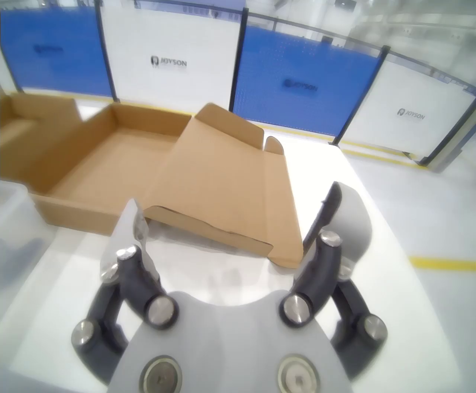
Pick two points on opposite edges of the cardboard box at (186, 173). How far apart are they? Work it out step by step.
Real span: about 48.5 cm
Endpoints: (47, 149), (291, 192)
Span in the image = sqrt((291 - 47)^2 + (192 - 149)^2) = 248 px
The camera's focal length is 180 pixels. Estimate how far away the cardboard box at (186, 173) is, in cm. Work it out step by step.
Distance from the camera = focal length * real span / span in the image = 180 * 48.5 / 248 = 35.2 cm
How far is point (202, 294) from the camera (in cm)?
23.9
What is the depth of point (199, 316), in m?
0.058
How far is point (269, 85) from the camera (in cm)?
202.8
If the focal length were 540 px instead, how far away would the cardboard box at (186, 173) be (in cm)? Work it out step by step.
Distance from the camera = focal length * real span / span in the image = 540 * 48.5 / 248 = 105.6 cm
